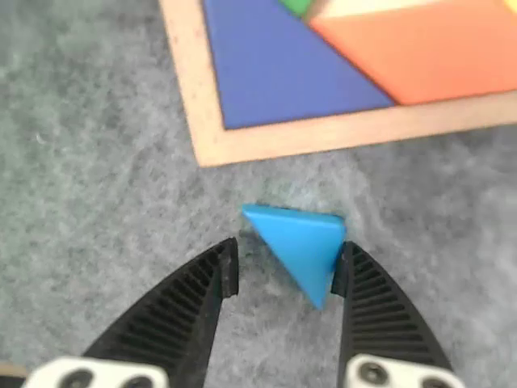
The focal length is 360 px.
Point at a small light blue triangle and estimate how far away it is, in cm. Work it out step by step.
Location: (300, 245)
Edges: (280, 261), (337, 215)
Size in pixels = √((337 - 280)² + (261 - 215)²) = 73 px
Real size ≈ 2.4 cm
Distance = focal length × real size / size in pixels = 360 × 2.4 / 73 = 11.8 cm
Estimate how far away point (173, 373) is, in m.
0.075
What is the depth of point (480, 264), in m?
0.137
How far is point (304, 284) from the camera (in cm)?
12.5
